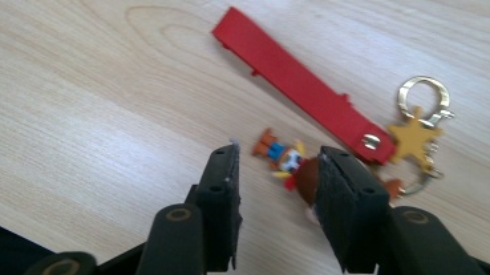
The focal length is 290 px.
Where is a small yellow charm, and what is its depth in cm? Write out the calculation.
Position in the image: (412, 136)
Endpoints: (408, 155), (420, 107)
Apparent span = sqrt((420 - 408)**2 + (155 - 107)**2) = 49 px
Real span ~ 2.6 cm
Depth = focal length * real span / apparent span = 290 * 2.6 / 49 = 15.4 cm
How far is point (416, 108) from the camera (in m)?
0.15
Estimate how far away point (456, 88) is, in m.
0.15
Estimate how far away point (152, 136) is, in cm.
15.8
